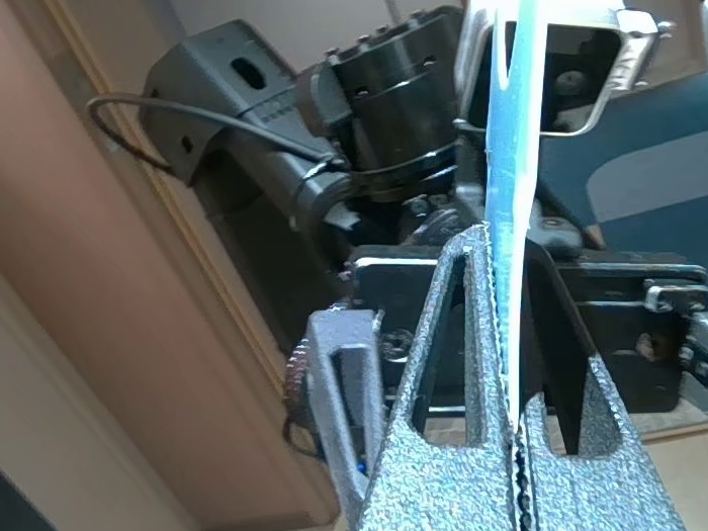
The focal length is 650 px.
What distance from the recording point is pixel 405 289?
187 millimetres

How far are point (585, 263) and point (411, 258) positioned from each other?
5.5cm

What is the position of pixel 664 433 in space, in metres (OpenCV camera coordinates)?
(0.637, 0.346, 1.271)

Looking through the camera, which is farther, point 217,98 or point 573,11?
point 217,98

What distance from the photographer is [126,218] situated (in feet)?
3.207

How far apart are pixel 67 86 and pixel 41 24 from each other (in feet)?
0.246

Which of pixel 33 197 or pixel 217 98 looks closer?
pixel 217 98

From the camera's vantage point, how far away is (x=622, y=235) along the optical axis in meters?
1.927

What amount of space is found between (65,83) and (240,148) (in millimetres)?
576

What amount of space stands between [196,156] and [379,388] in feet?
0.934

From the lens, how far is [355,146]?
28.3 centimetres

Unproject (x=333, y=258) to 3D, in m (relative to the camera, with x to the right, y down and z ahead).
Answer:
(-0.010, -0.003, 0.340)

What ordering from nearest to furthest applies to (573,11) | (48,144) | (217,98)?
1. (573,11)
2. (217,98)
3. (48,144)

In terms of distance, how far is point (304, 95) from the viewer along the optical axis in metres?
0.270

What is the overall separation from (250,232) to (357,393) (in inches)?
11.22

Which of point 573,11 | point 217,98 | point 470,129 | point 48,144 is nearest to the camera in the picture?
point 573,11

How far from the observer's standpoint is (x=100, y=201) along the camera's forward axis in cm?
95.9

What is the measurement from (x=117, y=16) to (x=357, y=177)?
2.607ft

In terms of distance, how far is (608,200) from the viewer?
6.978ft

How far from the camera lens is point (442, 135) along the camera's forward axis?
269 mm

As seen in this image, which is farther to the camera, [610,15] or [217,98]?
[217,98]

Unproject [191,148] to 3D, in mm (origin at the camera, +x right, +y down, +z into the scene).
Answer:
(-101, -73, 426)

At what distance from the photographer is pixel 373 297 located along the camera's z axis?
0.615 ft
